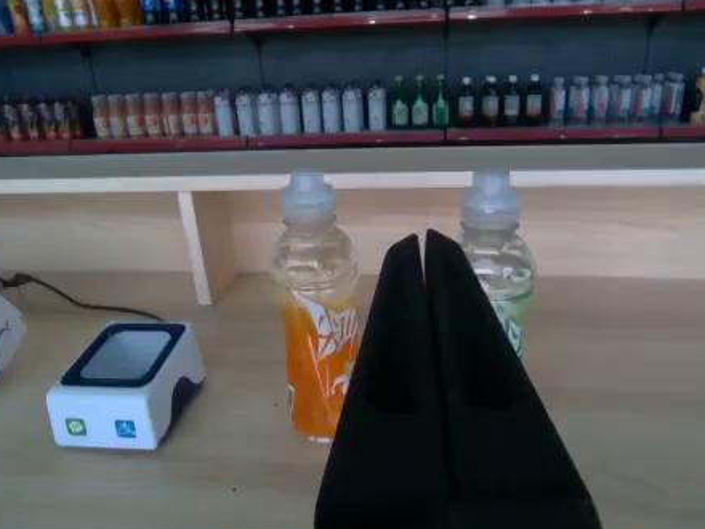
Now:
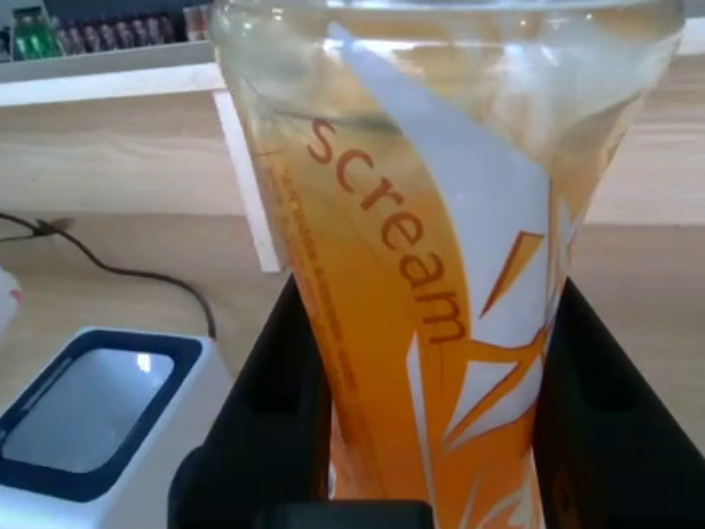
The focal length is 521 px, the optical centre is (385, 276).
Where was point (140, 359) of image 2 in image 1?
[149, 334]
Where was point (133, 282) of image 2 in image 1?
[104, 313]
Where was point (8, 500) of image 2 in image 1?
[95, 393]
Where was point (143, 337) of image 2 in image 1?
[149, 324]
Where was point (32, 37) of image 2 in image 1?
out of view
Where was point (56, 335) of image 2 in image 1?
[57, 344]
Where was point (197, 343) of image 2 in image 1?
[183, 325]
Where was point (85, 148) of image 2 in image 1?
[55, 221]
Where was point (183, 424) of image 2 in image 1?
[180, 361]
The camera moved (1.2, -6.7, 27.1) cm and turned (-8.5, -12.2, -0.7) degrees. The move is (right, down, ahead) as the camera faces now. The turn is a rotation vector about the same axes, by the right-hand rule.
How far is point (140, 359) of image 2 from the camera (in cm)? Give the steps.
In image 1: (149, 334)
Lens distortion: small
With the camera's turn undone = (149, 334) rotated by (8.5, 12.2, 0.7) degrees = (273, 253)
Disparity in x = 273 − 140 = 133 px
Pixels from centre = 273 − 385 = -112 px
Depth = (focal length × move right − pixels from centre × move ahead) ÷ disparity = (521 × 1.2 − (-112) × 27.1) ÷ 133 = (625.2 − (-3035.2)) ÷ 133 = 3660.4 ÷ 133 = 27.5 cm
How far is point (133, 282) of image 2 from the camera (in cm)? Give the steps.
In image 1: (104, 313)
Lens distortion: small
With the camera's turn undone = (104, 313) rotated by (8.5, 12.2, 0.7) degrees = (234, 233)
Disparity in x = 234 − 133 = 101 px
Pixels from centre = 234 − 385 = -151 px
Depth = (focal length × move right − pixels from centre × move ahead) ÷ disparity = (521 × 1.2 − (-151) × 27.1) ÷ 101 = (625.2 − (-4092.1)) ÷ 101 = 4717.3 ÷ 101 = 46.7 cm
